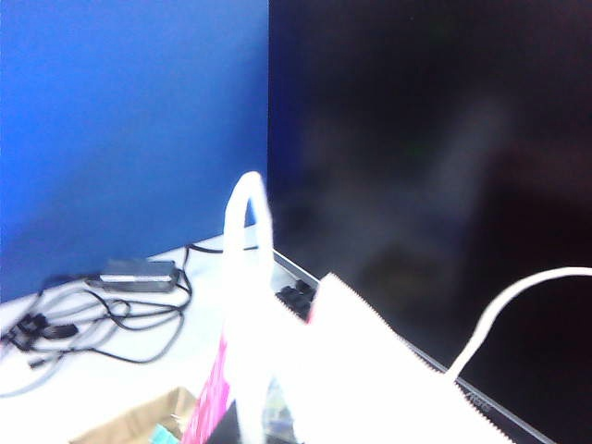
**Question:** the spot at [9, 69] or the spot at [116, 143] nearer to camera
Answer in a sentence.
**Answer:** In the comparison between the spot at [9, 69] and the spot at [116, 143], the closer to the camera is the spot at [9, 69].

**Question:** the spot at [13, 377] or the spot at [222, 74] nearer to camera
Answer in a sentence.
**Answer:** In the comparison between the spot at [13, 377] and the spot at [222, 74], the closer to the camera is the spot at [13, 377].

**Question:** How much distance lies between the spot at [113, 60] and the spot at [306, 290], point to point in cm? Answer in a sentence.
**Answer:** The spot at [113, 60] and the spot at [306, 290] sit about 42.6 centimetres from each other.

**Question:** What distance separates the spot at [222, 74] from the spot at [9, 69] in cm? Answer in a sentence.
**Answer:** The spot at [222, 74] and the spot at [9, 69] sit about 28.7 centimetres from each other.

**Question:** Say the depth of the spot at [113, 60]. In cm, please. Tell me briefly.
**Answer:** The spot at [113, 60] is at a depth of 57.5 centimetres.

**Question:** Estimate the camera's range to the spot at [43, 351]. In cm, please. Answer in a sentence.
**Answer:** Seen from the camera, the spot at [43, 351] lies at a depth of 56.7 centimetres.

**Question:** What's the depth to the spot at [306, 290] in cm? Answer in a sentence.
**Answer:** From the lens, the spot at [306, 290] is about 64.9 centimetres away.

